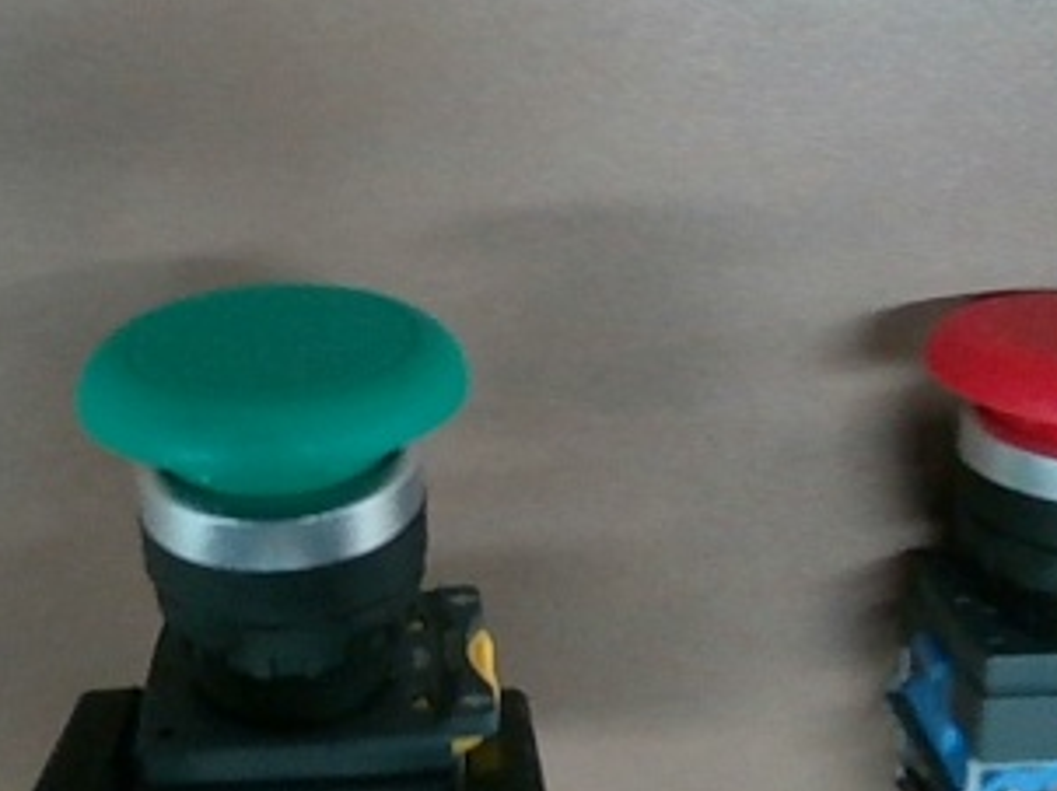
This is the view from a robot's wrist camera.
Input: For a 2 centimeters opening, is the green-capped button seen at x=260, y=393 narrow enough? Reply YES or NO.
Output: NO.
